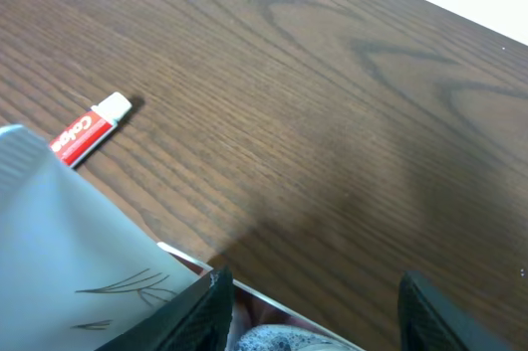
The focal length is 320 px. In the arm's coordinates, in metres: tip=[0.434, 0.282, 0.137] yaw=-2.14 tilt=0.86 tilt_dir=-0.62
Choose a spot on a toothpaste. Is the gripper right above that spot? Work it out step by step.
Toothpaste: pixel (94, 125)
Where the gripper would land: (299, 311)
Gap right in the picture ≈ -0.162 m
Gap up in the picture ≈ 0.129 m
Picture right, in the arm's axes = (cos(yaw), sin(yaw)) = (cos(-2.14), sin(-2.14)) = (-0.539, -0.842)
Picture up, in the arm's axes = (-sin(yaw), cos(yaw)) = (0.842, -0.539)
Move = gap right × picture right + gap up × picture up = -0.162 × (-0.539, -0.842) + 0.129 × (0.842, -0.539) = (0.196, 0.067) m
Goal = tip + move = (0.434, 0.282) + (0.196, 0.067) = (0.630, 0.349) m
Length of the move = √(0.196² + 0.067²) = 0.207 m
Lined up (within 0.02 m)? 0.207 ≥ 0.02, so no
